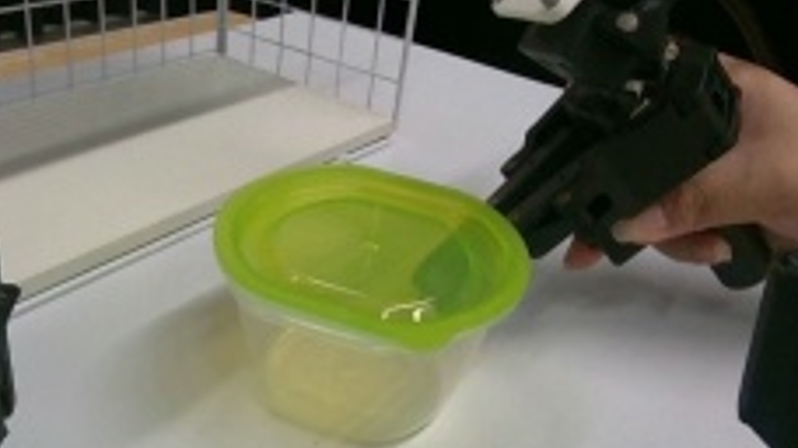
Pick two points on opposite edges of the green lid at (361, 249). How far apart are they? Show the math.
Actual span ≈ 10.7 cm
Endpoints: (222, 213), (524, 292)
Apparent span = √((524 − 222)² + (292 − 213)²) = 312 px
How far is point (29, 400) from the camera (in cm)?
26.1
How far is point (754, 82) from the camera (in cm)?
28.8
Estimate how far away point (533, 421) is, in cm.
27.7
